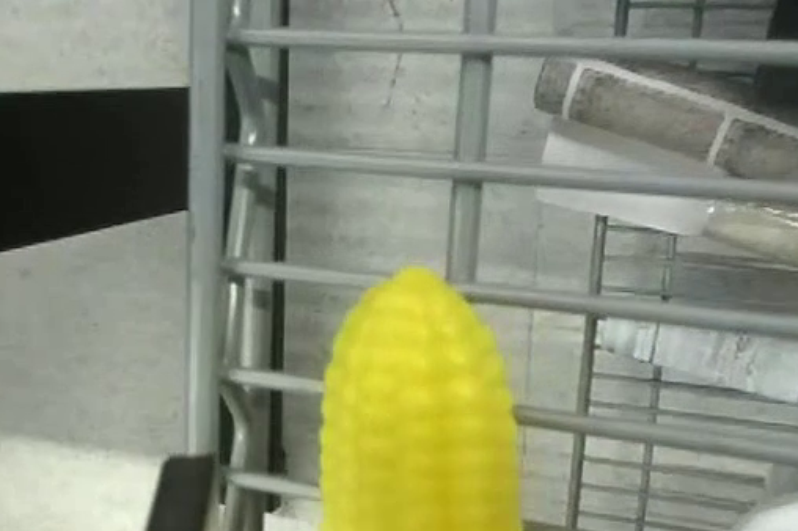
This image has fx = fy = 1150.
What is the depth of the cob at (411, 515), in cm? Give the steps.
Actual size: about 3.1 cm
Opposite edges: (322, 515), (520, 515)
Size in the image = 520 - 322 = 198 px
Depth = focal length * actual size / size in the image = 1150 * 3.1 / 198 = 18.0 cm
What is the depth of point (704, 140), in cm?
68.3
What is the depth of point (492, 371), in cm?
17.7
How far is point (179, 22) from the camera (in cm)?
93.2
